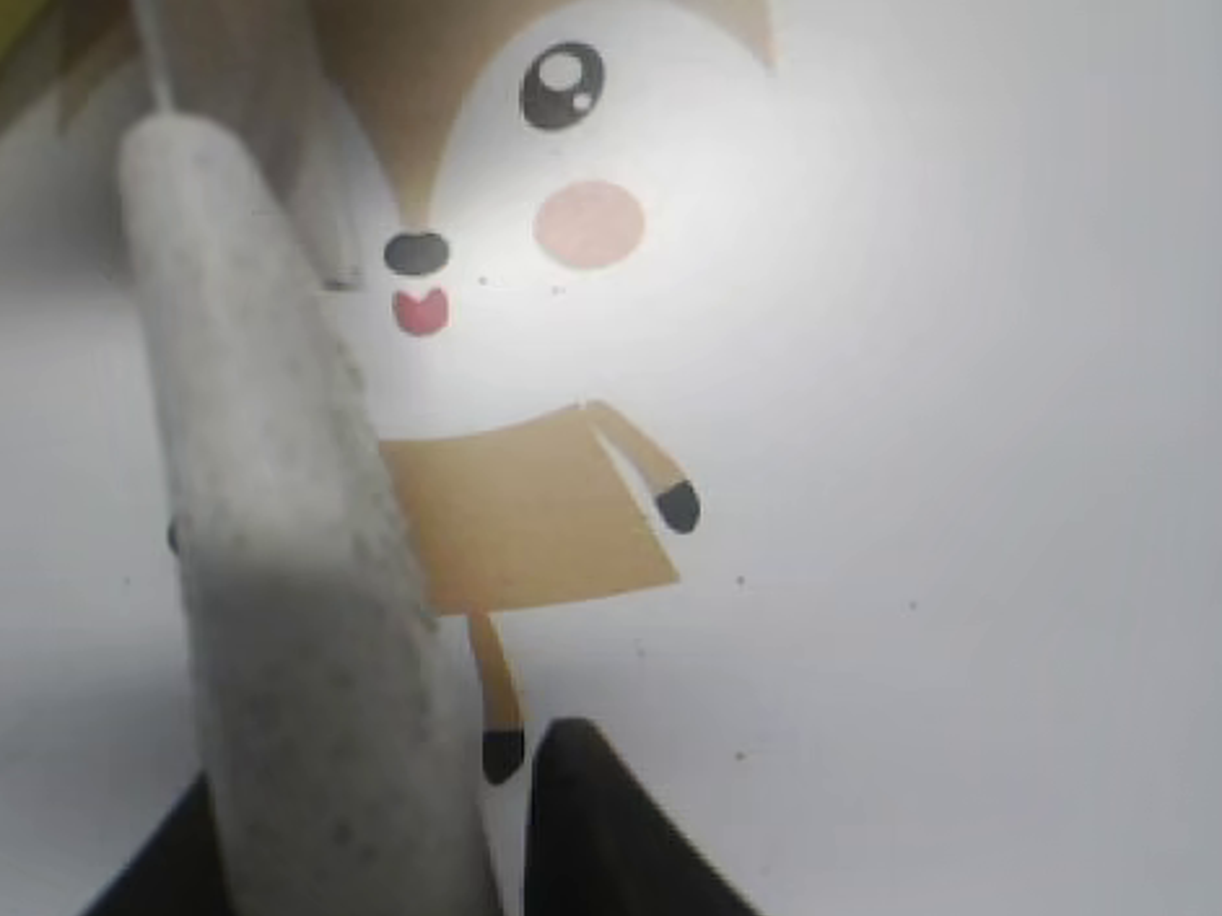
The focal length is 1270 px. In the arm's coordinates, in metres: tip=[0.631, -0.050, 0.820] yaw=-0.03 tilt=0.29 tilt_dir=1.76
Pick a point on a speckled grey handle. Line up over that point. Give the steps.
Speckled grey handle: at (304, 694)
Spot straight below the gripper: (413, 836)
Error right in the picture ~ -0.007 m
Error up in the picture ~ 0.022 m
Picture right, in the arm's axes = (cos(yaw), sin(yaw)) = (cos(-0.03), sin(-0.03)) = (1.000, -0.030)
Picture up, in the arm's axes = (-sin(yaw), cos(yaw)) = (0.030, 1.000)
Move = error right * picture right + error up * picture up = -0.007 * (1.000, -0.030) + 0.022 * (0.030, 1.000) = (-0.006, 0.022) m
New position = tip + move = (0.631, -0.050) + (-0.006, 0.022) = (0.625, -0.028) m
Distance to move = sqrt((-0.006)**2 + 0.022**2) = 0.023 m
Already lined up (within 0.02 m)? 0.023 >= 0.02, so no
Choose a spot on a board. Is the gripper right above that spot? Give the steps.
Board: at (1044, 644)
Spot straight below the gripper: (413, 836)
Error right in the picture ~ 0.077 m
Error up in the picture ~ 0.010 m
Picture right, in the arm's axes = (cos(yaw), sin(yaw)) = (cos(-0.03), sin(-0.03)) = (1.000, -0.030)
Picture up, in the arm's axes = (-sin(yaw), cos(yaw)) = (0.030, 1.000)
Move = error right * picture right + error up * picture up = 0.077 * (1.000, -0.030) + 0.010 * (0.030, 1.000) = (0.077, 0.008) m
New position = tip + move = (0.631, -0.050) + (0.077, 0.008) = (0.708, -0.042) m
Distance to move = sqrt(0.077**2 + 0.008**2) = 0.077 m
Lined up (within 0.02 m)? 0.077 >= 0.02, so no
